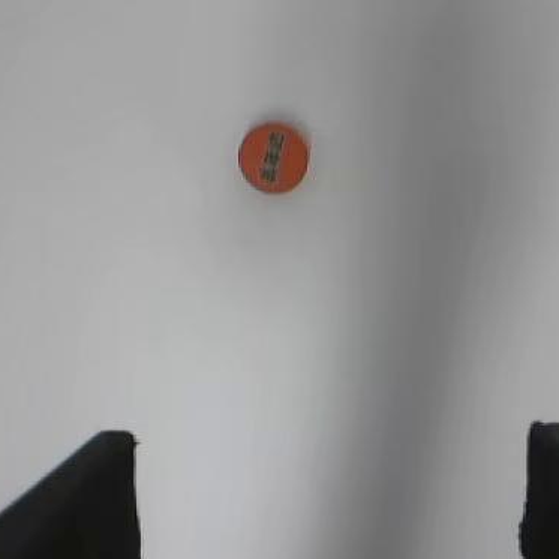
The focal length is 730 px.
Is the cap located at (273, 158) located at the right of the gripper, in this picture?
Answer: nope
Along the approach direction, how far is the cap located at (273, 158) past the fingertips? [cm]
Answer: about 20.4cm
